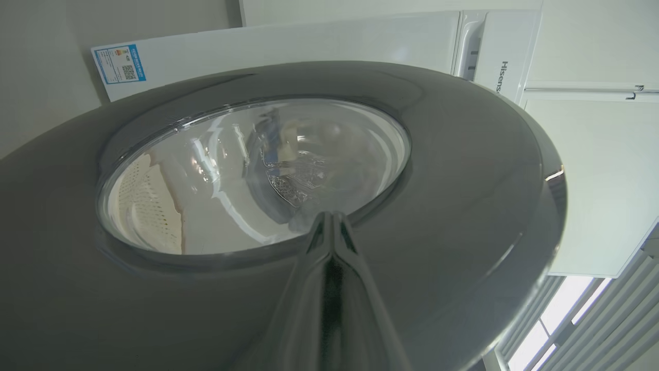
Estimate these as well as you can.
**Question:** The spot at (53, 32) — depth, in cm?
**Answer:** 48.3 cm

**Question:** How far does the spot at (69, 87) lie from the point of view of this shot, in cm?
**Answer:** 51.3 cm

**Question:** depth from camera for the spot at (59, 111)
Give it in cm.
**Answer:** 49.1 cm

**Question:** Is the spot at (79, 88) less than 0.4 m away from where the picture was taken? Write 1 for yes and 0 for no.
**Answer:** 0

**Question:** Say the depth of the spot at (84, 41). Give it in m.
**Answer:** 0.549 m

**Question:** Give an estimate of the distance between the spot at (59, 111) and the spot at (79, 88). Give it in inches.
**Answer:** 2.8 in

